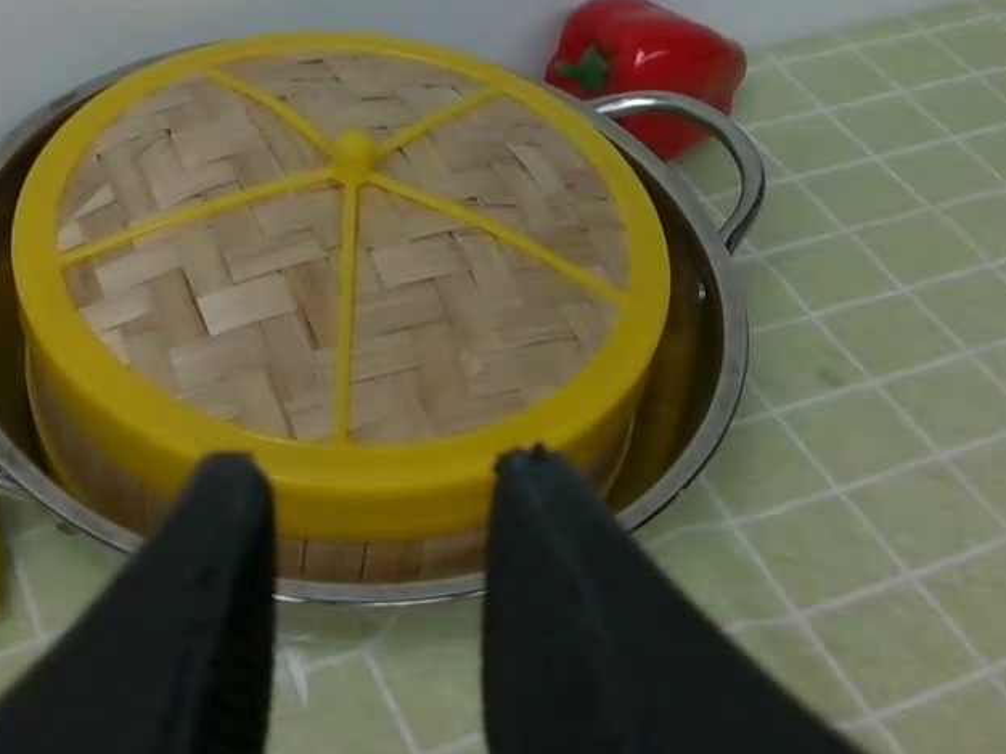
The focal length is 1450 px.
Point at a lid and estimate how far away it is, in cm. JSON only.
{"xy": [317, 190], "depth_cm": 46.8}
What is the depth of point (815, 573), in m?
0.503
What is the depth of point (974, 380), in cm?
58.1
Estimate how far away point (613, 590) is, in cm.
9.1
